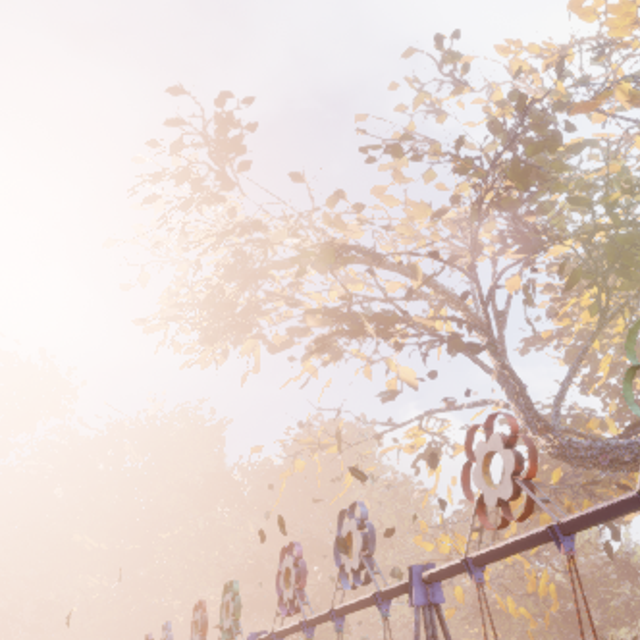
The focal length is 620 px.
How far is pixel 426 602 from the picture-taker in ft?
24.7

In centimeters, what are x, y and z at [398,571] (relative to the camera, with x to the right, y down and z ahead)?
(188, 556, 1463)

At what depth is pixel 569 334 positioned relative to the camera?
47.6 metres

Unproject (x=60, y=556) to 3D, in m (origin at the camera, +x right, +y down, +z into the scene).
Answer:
(-24.60, 22.31, 66.24)

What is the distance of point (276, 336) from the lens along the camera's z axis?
1260 inches

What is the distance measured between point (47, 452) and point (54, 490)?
20.5 feet

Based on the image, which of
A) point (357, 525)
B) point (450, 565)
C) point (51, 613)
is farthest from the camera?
point (51, 613)

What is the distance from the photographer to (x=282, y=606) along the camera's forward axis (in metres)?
11.6

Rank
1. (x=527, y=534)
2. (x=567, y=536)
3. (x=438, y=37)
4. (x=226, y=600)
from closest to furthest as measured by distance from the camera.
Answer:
(x=567, y=536) < (x=527, y=534) < (x=226, y=600) < (x=438, y=37)

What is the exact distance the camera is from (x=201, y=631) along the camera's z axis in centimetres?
1591

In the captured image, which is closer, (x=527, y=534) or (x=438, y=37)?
(x=527, y=534)

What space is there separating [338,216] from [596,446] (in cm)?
1146

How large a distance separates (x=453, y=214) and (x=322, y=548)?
41246 millimetres

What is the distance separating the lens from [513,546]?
6.24 metres

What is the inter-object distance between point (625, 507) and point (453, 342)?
15.7 meters

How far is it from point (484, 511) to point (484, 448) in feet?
2.24

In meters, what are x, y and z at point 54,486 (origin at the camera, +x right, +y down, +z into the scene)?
(-27.75, 17.16, 72.04)

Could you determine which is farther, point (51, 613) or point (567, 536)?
point (51, 613)

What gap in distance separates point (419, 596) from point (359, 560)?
5.58 ft

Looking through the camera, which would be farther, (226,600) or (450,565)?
(226,600)

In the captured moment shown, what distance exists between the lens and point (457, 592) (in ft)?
93.5

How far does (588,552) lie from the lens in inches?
2233

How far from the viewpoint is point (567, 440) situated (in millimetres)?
19854
